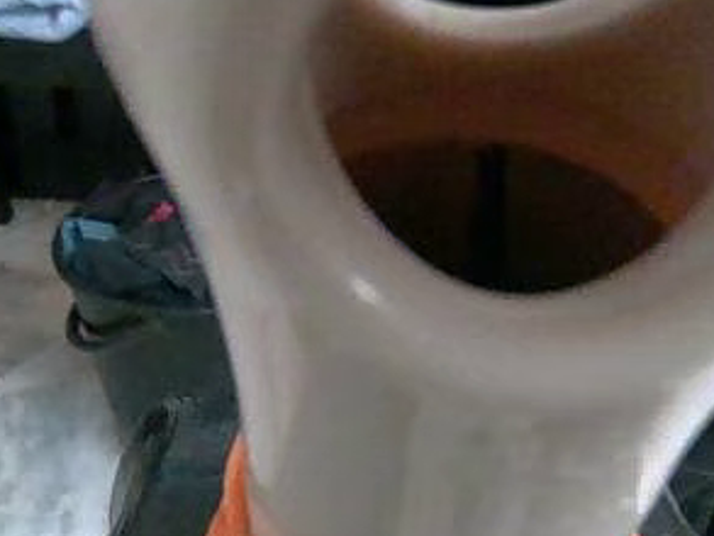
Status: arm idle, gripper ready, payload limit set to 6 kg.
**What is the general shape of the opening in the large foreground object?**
Rounded, with curved edges

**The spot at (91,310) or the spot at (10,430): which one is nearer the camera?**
Looks like the spot at (91,310).

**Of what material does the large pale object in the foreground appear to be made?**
It appears to be made of a smooth, glossy hard material, such as ceramic or plastic.

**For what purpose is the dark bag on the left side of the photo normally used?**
Carrying personal belongings

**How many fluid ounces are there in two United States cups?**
16 fluid ounces

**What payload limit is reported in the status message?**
6 kg

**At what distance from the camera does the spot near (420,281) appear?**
About 2.1 inches.

